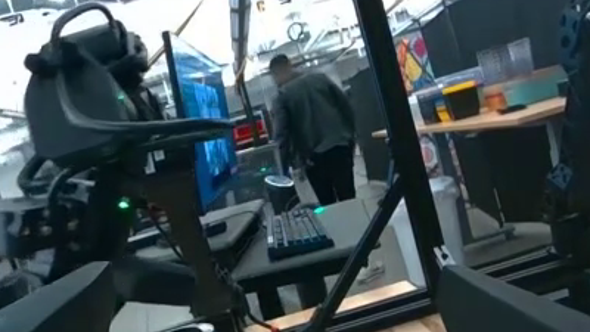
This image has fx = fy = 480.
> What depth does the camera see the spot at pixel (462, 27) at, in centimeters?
Roughly 400.3 centimeters from the viewpoint.
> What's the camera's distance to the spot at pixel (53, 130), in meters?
It's about 0.275 meters away.
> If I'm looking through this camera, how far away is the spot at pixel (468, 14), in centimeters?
393.0 centimeters.
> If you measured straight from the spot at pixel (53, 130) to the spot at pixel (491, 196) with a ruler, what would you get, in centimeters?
Around 391.1 centimeters, point to point.
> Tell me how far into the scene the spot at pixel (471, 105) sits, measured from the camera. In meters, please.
Roughly 3.214 meters.
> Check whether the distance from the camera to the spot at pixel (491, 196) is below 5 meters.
Yes
